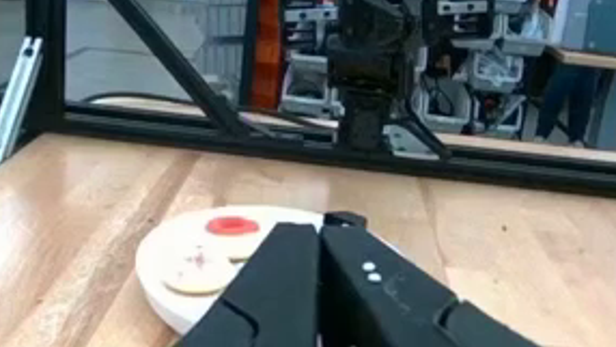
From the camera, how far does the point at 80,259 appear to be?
1.655ft

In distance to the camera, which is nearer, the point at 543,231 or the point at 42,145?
the point at 543,231

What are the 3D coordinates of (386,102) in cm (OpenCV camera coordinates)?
(8.2, -7.7, 75.0)

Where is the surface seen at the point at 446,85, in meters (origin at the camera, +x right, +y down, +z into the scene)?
(0.443, -0.290, 2.284)

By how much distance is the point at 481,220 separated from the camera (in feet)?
2.168

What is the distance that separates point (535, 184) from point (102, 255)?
46.6cm

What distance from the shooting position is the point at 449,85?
2.285 m

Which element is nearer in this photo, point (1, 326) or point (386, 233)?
point (1, 326)

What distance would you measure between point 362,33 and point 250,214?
177mm

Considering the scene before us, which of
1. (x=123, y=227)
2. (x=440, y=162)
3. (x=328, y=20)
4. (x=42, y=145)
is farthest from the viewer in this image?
(x=440, y=162)

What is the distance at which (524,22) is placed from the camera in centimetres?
221.3

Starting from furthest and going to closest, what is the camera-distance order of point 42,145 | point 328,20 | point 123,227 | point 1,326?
point 42,145 > point 328,20 > point 123,227 > point 1,326

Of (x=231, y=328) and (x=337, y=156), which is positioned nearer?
(x=231, y=328)

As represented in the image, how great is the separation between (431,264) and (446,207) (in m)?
0.128

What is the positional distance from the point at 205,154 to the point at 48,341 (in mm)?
361

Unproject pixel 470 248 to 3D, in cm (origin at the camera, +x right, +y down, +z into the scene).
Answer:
(13.4, 6.2, 60.3)

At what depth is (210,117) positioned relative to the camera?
0.769 metres

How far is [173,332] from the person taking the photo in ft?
1.422

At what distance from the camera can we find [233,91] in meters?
2.625

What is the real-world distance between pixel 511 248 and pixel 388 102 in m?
0.214

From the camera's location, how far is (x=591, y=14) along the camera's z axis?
7.217ft

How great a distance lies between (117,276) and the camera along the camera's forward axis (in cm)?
48.8

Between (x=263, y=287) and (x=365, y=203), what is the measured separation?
59.3cm
